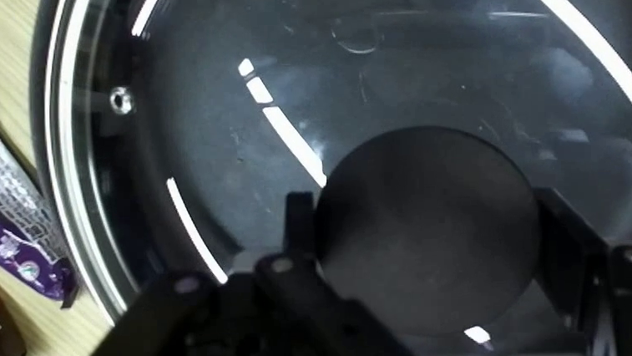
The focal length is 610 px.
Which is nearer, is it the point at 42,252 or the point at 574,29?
the point at 574,29

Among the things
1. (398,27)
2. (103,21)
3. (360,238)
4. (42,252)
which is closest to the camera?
(360,238)

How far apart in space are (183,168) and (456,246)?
0.518 feet

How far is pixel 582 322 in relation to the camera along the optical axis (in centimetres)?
13.6

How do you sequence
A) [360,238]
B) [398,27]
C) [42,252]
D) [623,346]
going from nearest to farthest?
[623,346], [360,238], [398,27], [42,252]

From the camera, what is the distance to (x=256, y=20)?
0.834 ft

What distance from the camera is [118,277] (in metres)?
0.250

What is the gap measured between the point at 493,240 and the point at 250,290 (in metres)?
0.060

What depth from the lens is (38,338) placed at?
34.0cm

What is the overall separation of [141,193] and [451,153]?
0.161m

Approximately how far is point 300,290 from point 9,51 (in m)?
0.234

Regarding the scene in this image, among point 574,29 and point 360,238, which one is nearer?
point 360,238

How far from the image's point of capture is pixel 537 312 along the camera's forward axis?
0.898 feet

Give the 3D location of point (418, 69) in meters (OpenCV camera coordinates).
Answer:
(0.042, -0.045, 0.253)

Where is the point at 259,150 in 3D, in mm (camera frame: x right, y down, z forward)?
(-25, -12, 270)

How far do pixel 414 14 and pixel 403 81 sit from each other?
0.027 meters

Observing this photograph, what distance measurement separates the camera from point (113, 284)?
248mm

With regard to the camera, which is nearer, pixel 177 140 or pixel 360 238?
pixel 360 238

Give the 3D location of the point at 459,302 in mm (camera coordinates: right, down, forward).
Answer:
(34, 29, 146)

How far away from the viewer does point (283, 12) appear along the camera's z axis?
0.252 meters

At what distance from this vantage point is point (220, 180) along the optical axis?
275 mm

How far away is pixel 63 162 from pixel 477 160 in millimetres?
162

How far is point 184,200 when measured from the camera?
27.6 cm
